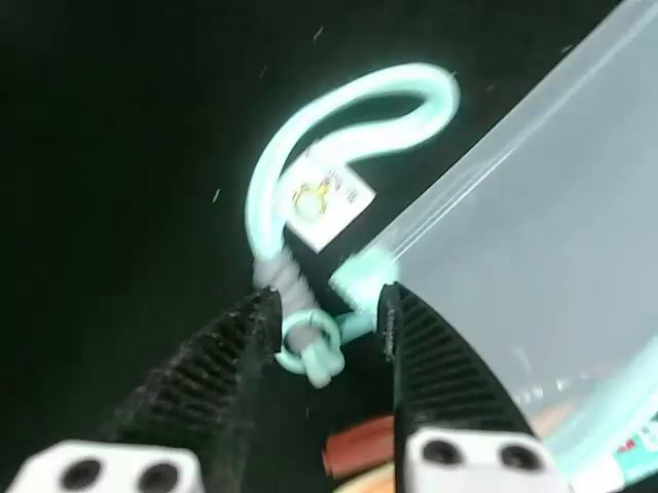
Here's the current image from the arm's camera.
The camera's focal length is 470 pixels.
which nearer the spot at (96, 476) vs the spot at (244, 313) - The spot at (96, 476).
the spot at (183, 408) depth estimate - 82 millimeters.
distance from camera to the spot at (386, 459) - 186 millimeters.
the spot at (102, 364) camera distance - 168 millimeters.
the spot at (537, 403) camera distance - 169 millimeters.
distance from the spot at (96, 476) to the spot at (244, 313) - 50 millimeters.
